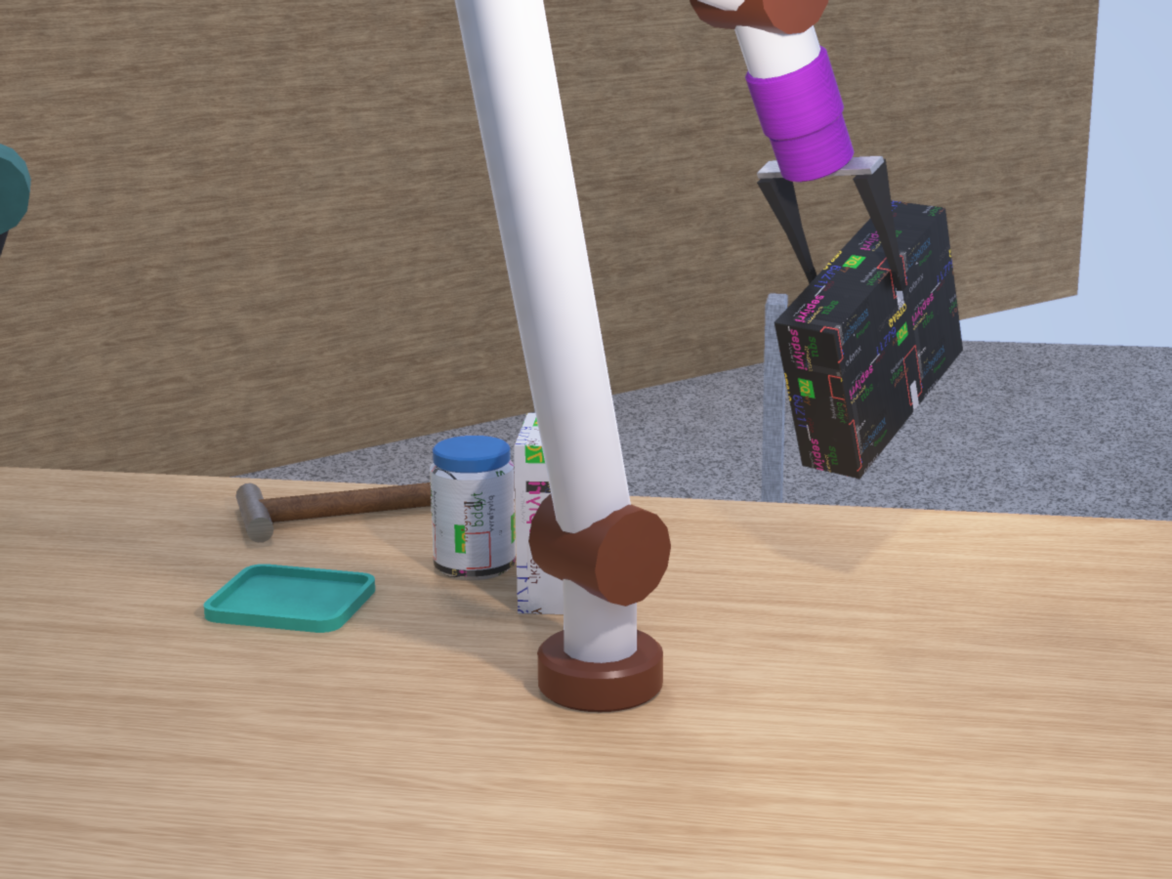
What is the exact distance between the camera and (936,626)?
5.261 ft

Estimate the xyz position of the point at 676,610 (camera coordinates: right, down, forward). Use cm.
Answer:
(8.1, 15.5, 164.2)

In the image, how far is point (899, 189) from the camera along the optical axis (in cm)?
609.7

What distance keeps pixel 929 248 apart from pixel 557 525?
1.407 feet

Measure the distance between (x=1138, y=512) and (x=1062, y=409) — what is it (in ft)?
2.913

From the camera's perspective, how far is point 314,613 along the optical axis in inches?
64.40

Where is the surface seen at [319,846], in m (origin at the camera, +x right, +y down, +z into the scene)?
(-0.183, 0.280, 1.255)

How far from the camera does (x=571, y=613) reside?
4.765ft

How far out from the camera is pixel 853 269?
5.107 ft

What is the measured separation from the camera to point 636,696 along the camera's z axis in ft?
4.755

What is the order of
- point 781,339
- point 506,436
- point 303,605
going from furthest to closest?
point 506,436
point 303,605
point 781,339

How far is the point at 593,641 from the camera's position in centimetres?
145.0

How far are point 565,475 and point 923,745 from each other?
13.49 inches

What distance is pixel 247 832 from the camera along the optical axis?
1274 millimetres

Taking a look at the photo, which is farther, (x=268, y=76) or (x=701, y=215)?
(x=701, y=215)

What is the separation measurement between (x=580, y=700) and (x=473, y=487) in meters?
0.306

